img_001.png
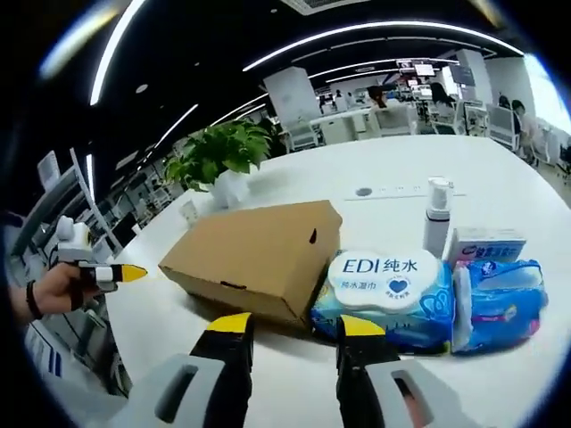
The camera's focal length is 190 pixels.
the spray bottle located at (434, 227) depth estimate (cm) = 16.4
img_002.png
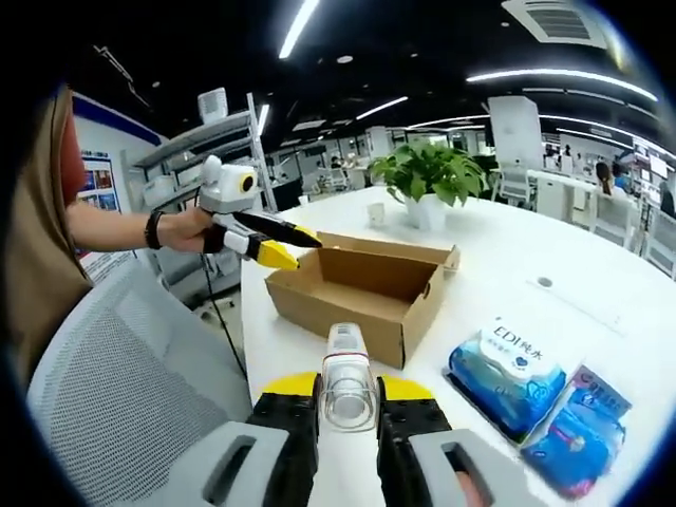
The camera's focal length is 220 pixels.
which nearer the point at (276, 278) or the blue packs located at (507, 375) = blue packs located at (507, 375)
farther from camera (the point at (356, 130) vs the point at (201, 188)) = point at (356, 130)
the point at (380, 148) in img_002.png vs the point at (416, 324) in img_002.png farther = point at (380, 148) in img_002.png
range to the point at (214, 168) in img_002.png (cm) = 21.9
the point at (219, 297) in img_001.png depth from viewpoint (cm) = 22.5
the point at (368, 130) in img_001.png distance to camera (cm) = 374.8
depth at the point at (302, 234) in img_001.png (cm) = 20.2
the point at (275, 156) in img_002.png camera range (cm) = 511.2
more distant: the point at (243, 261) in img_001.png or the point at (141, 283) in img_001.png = point at (141, 283) in img_001.png
